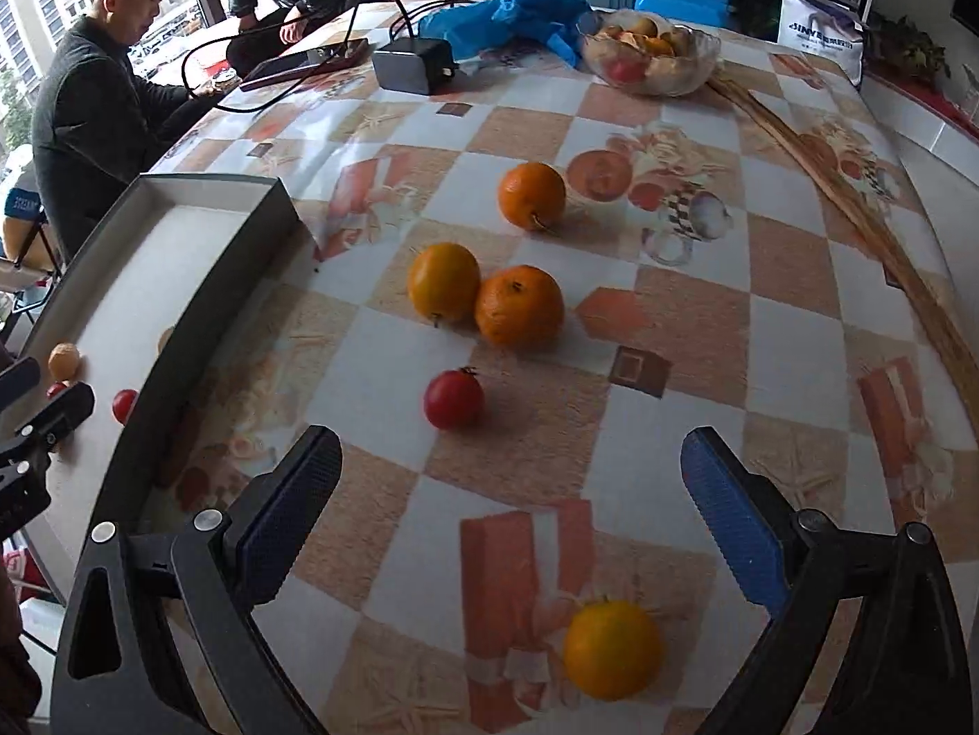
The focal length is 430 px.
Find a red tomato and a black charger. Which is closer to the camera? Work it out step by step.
Red tomato: at (454, 400), depth ≈ 16.0 cm
Black charger: at (413, 64), depth ≈ 30.8 cm
Comparison: 16.0 < 30.8
Answer: red tomato
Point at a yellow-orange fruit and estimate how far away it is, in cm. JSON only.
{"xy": [612, 650], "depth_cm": 9.9}
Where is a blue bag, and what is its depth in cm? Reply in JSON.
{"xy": [506, 15], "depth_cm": 32.9}
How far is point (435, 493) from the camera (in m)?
0.158
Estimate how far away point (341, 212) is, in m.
0.250
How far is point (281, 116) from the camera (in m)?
0.345
